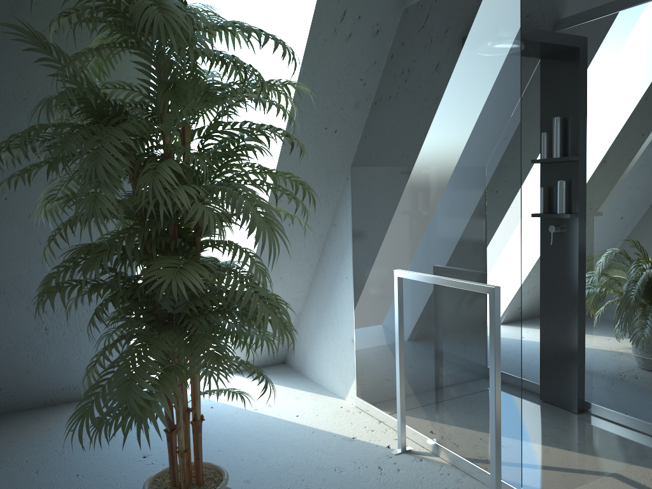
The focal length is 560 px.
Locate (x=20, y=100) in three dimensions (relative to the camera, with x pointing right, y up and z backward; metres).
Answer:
(-1.19, 0.56, -2.20)

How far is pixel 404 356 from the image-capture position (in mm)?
2784

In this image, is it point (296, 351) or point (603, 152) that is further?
point (296, 351)

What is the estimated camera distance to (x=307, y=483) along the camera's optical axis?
239 cm

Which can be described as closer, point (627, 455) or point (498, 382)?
point (498, 382)

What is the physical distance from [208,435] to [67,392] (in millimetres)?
1078

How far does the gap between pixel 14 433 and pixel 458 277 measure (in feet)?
8.08

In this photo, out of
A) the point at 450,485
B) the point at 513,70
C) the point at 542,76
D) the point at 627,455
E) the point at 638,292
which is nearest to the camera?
the point at 513,70

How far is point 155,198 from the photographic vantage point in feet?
4.69

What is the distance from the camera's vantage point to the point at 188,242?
1755mm

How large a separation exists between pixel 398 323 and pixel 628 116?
1.51 m

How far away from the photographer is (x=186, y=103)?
162cm

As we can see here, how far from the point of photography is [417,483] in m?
2.36

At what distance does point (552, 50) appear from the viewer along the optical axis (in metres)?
2.93

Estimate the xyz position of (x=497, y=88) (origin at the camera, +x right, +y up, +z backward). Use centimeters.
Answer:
(65, 59, -213)

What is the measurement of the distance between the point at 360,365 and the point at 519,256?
4.47ft

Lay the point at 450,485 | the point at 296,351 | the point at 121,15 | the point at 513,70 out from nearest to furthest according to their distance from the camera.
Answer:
the point at 121,15 → the point at 513,70 → the point at 450,485 → the point at 296,351

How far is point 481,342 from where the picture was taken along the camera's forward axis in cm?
230

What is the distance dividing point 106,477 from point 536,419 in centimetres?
215

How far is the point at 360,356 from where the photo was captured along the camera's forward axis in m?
3.16

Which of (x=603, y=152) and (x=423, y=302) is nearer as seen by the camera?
(x=423, y=302)

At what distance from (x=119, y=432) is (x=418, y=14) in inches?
101

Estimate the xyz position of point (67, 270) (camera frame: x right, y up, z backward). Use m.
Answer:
(-0.77, -0.08, -1.69)
